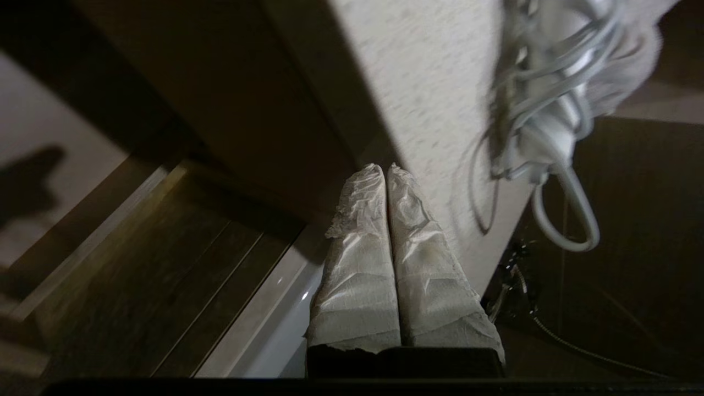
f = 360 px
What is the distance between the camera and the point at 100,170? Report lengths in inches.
around 23.3in

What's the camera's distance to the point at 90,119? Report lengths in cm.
around 56.4cm

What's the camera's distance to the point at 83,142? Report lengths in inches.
around 22.3in

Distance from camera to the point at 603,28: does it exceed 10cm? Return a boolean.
true

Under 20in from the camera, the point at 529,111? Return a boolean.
true

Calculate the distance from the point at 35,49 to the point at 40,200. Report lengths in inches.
around 8.7in

